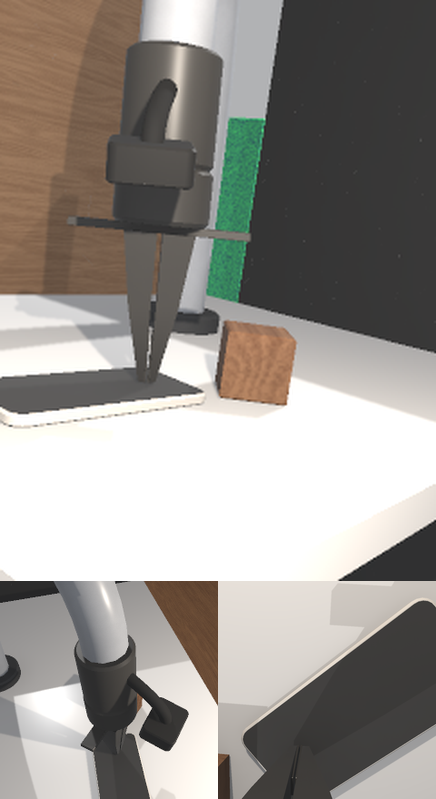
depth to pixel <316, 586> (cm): 13.5
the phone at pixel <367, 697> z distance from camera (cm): 14.1
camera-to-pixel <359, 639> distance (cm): 14.2
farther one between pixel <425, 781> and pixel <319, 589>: pixel <425, 781>
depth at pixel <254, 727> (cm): 14.5
